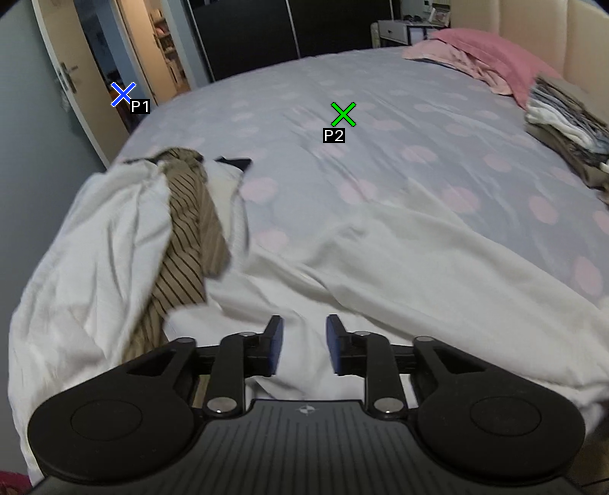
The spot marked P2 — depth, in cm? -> 69.1
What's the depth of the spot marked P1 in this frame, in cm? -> 273.8
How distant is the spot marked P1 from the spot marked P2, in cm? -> 367.2
